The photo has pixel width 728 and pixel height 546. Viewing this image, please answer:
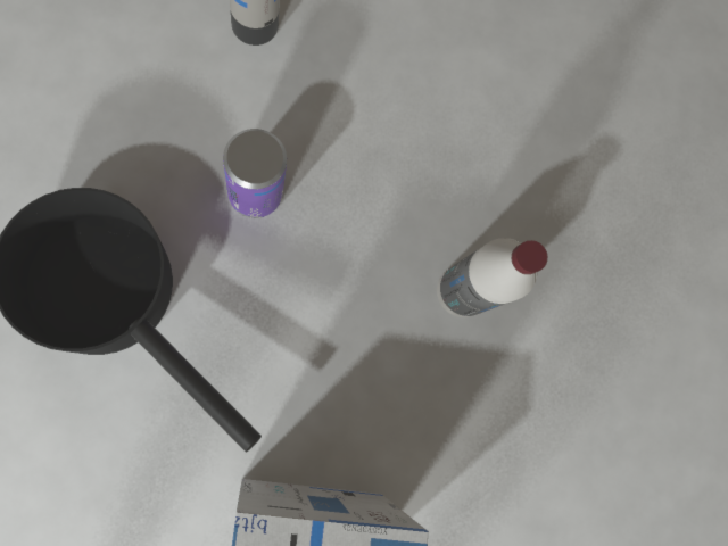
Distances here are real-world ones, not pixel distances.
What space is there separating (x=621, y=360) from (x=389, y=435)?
0.30 m

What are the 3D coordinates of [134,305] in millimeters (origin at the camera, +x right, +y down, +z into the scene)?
(-263, 37, 735)

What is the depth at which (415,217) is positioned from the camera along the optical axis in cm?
81.4

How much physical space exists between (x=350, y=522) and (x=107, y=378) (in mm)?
344

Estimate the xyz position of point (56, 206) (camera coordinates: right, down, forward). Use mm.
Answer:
(-331, -72, 684)

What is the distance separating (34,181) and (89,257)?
114 mm

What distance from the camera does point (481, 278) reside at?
656 millimetres

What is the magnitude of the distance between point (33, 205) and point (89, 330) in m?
0.15

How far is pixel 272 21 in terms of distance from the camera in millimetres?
785

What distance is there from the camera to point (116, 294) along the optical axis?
73.4 cm

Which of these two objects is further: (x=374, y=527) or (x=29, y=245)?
(x=29, y=245)

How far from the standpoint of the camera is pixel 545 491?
2.550ft

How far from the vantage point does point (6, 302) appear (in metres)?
0.65

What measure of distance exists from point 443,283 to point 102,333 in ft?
1.30

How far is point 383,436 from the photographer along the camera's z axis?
75.8cm

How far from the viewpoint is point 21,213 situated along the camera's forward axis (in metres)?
0.65

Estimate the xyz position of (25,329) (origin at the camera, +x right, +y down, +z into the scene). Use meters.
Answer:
(-0.345, 0.058, 0.647)

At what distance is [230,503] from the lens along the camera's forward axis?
28.25 inches

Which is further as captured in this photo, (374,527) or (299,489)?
(299,489)

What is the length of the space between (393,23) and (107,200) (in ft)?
1.43
